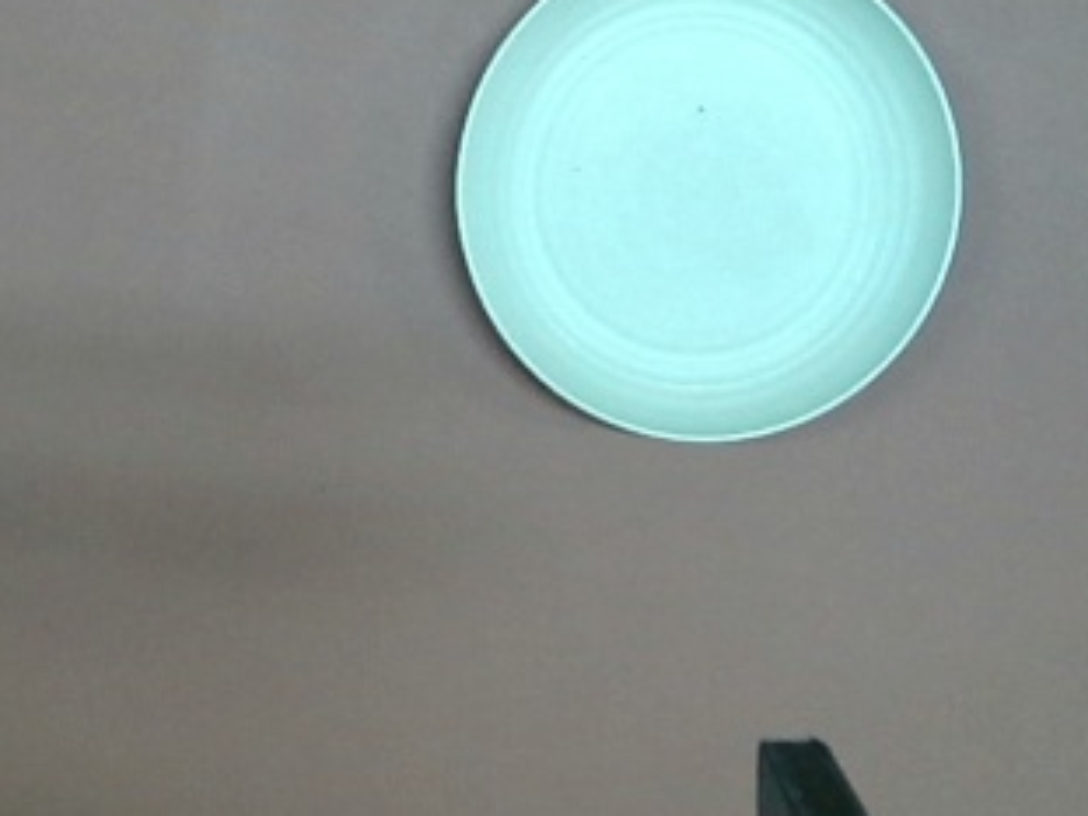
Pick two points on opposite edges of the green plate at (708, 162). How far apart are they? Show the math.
Actual size ≈ 22.7 cm
Edges: (456, 187), (960, 187)
Size in the image = 960 − 456 = 504 px
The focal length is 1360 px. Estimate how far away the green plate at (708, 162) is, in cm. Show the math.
Depth = focal length × actual size / size in the image = 1360 × 22.7 / 504 = 61.3 cm
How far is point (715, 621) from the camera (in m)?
0.633
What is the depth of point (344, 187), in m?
0.620
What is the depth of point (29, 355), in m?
0.623
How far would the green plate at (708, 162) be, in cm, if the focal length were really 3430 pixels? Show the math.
Depth = focal length × actual size / size in the image = 3430 × 22.7 / 504 = 154.5 cm
